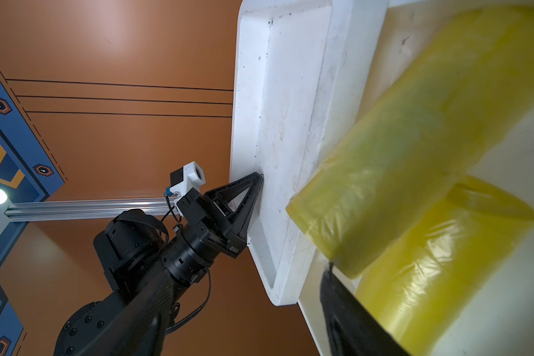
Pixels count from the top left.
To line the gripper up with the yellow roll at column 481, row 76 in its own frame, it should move 9cm to the right and 8cm up.
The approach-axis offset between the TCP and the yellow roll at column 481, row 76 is 2cm.
